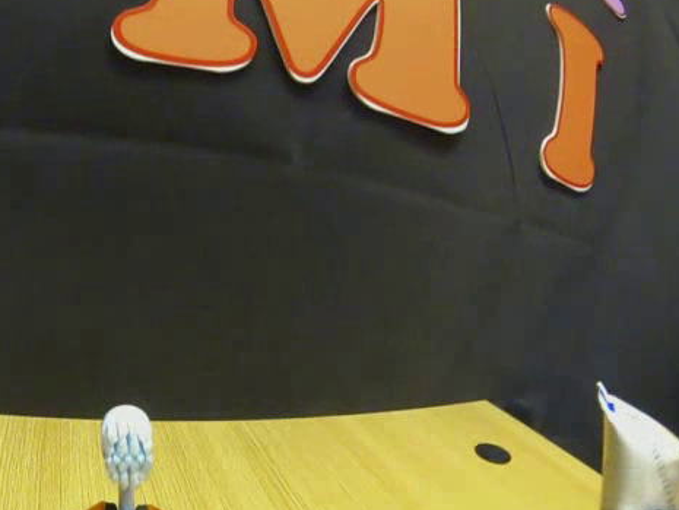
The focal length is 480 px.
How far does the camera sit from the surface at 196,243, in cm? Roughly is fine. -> 47 cm
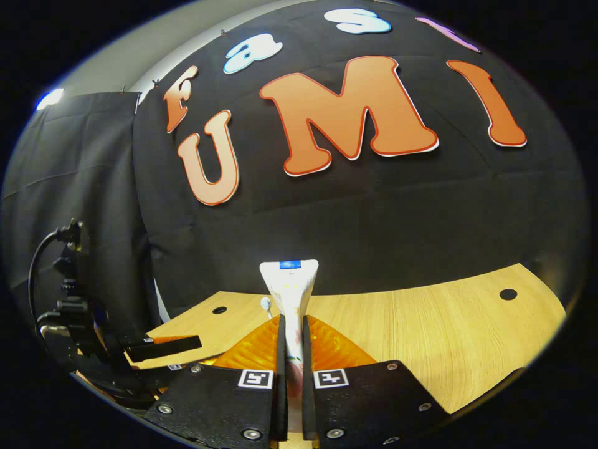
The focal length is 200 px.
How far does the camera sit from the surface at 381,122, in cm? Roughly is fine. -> 34 cm
